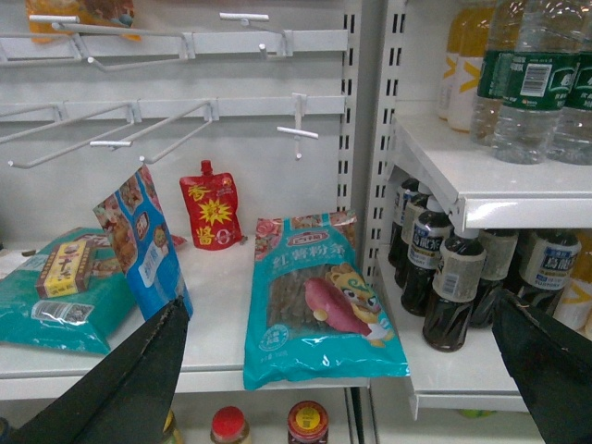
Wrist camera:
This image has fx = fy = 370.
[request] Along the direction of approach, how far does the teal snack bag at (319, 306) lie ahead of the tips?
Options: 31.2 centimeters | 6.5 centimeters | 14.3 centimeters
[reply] 31.2 centimeters
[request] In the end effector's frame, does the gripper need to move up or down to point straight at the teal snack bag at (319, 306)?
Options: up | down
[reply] down
